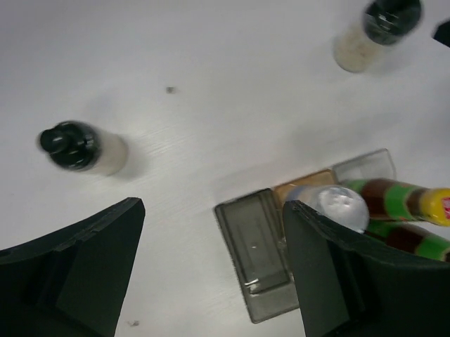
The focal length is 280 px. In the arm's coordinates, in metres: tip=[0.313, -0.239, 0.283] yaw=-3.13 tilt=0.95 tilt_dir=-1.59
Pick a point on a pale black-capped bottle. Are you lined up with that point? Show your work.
Pale black-capped bottle: at (79, 147)
Spot straight below the gripper: (210, 196)
Error right in the picture ≈ -0.144 m
Error up in the picture ≈ 0.055 m
Picture right, in the arm's axes = (cos(yaw), sin(yaw)) = (cos(-3.13), sin(-3.13)) = (-1.000, -0.012)
Picture up, in the arm's axes = (-sin(yaw), cos(yaw)) = (0.012, -1.000)
Move = error right · picture right + error up · picture up = -0.144 · (-1.000, -0.012) + 0.055 · (0.012, -1.000) = (0.145, -0.053) m
Goal = tip + move = (0.313, -0.239) + (0.145, -0.053) = (0.458, -0.292) m
Length of the move = √(0.145² + (-0.053)²) = 0.154 m
Lined up (within 0.02 m)? 0.154 ≥ 0.02, so no
